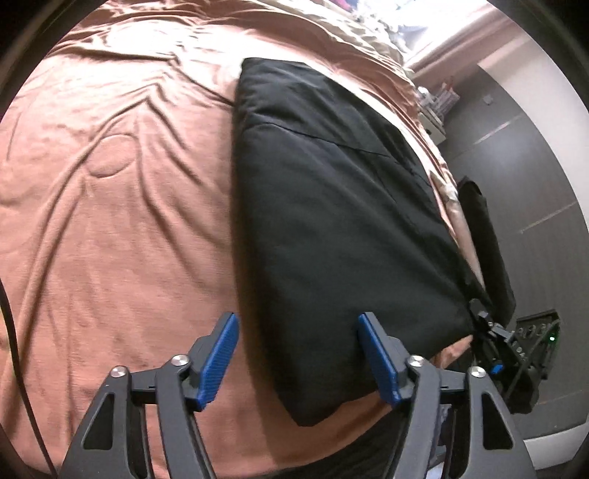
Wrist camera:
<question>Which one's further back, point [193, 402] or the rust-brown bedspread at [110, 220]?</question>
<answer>The rust-brown bedspread at [110, 220] is farther.</answer>
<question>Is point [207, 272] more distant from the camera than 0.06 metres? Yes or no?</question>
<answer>Yes</answer>
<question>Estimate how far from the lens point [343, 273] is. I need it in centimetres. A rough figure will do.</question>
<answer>14 centimetres or so.</answer>
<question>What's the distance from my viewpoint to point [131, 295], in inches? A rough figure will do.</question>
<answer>Around 5 inches.</answer>
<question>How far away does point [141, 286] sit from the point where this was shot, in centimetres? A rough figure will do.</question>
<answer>I'd estimate 13 centimetres.</answer>
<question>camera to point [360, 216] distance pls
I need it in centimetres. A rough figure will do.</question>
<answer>Maybe 16 centimetres.</answer>
